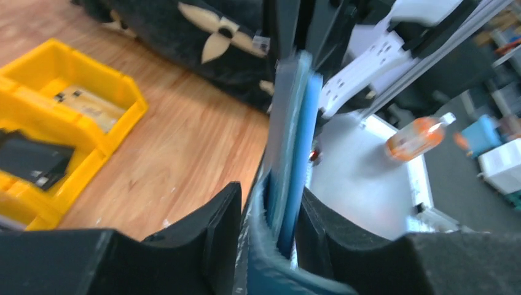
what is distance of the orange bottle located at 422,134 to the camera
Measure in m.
about 0.792 meters
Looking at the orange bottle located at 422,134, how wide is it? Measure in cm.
about 9.8 centimeters
